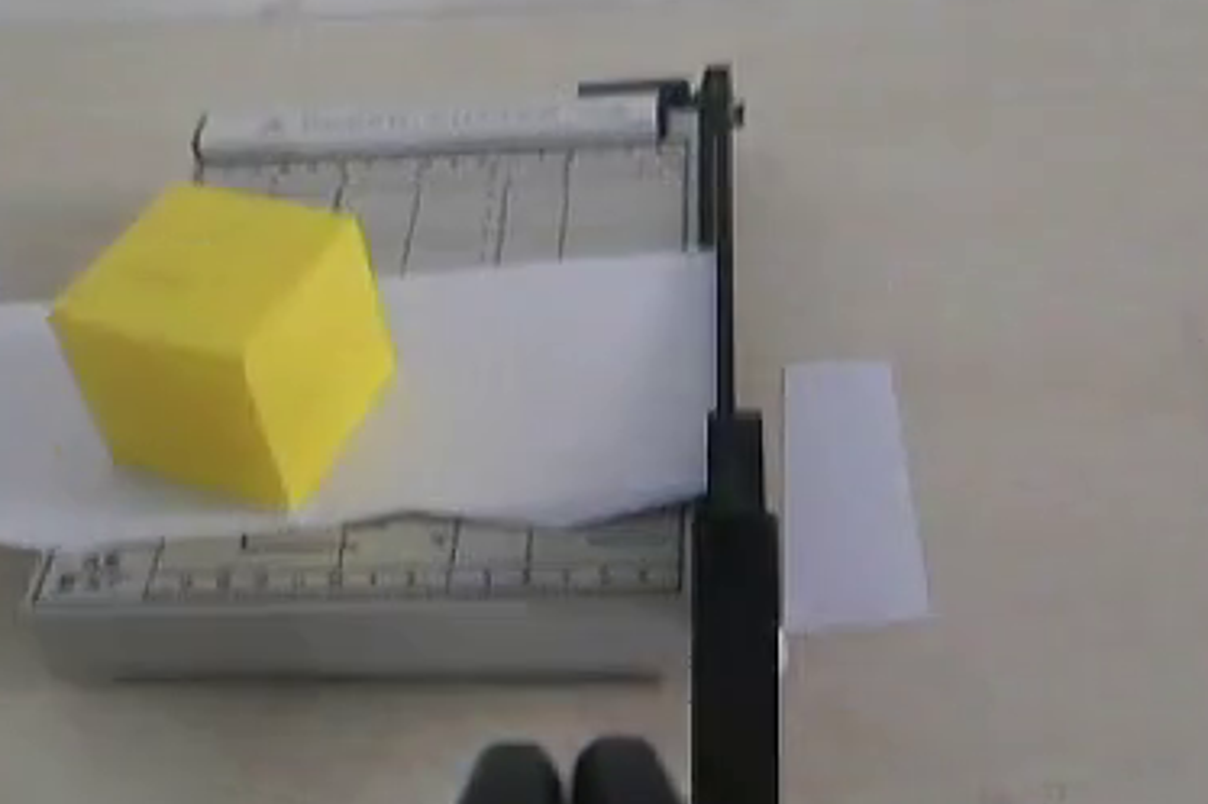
Input: Rotate the picture 90 degrees clockwise. Does the yellow cube at <224, 337> end up above or below the black cutter blade at <734, 598>?
Output: above
Input: To make the black cutter blade at <734, 598>'s bounding box enclose the yellow cube at <224, 337> as well, do you extend it on the right or left side?
Output: left
Input: In a y-up frame laid over the photo, is the y component of the offset vector from the black cutter blade at <734, 598> toward the yellow cube at <224, 337> negative or positive?
Output: positive
Input: Which way does the grey gridded cutter board at <356, 598> travel if it's shoved inward, toward the photo's middle, left or right?
Output: right
